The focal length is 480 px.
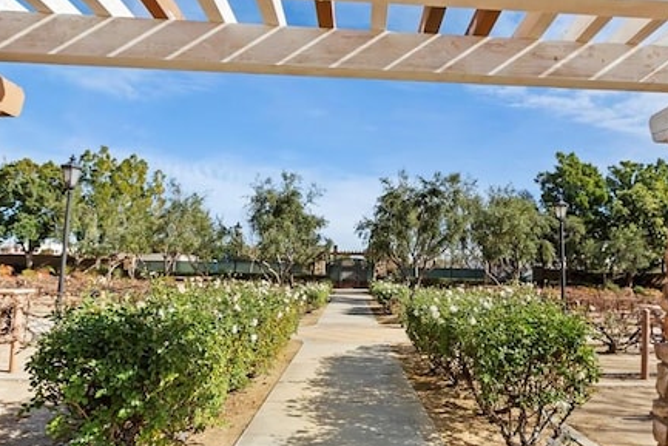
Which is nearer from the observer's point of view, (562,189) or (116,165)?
(562,189)

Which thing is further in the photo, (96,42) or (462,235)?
(462,235)

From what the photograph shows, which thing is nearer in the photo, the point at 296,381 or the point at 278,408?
the point at 278,408

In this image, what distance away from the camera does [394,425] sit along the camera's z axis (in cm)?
446

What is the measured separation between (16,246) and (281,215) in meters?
29.1

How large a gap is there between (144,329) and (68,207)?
7611mm

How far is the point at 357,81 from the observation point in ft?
8.41

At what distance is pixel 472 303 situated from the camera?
587 centimetres

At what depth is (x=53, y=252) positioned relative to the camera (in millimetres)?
38185

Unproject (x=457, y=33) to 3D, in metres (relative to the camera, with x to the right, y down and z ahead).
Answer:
(0.63, -0.94, 2.38)

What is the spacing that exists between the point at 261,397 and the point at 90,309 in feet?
8.75

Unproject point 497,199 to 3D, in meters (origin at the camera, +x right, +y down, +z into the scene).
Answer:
(7.66, -1.06, 21.51)

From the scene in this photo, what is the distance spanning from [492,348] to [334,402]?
7.81 feet

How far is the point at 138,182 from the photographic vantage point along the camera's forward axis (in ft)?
134

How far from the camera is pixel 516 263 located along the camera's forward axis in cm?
2278

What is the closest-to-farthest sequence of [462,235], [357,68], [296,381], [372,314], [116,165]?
[357,68]
[296,381]
[372,314]
[462,235]
[116,165]

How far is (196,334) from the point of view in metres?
3.12

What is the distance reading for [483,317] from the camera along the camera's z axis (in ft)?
14.8

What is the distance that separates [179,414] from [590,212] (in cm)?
3482

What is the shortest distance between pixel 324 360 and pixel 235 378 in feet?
12.1

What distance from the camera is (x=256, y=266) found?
3188 cm

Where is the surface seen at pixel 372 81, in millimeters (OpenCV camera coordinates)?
(213, -735, 2529)

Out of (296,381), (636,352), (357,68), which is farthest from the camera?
(636,352)
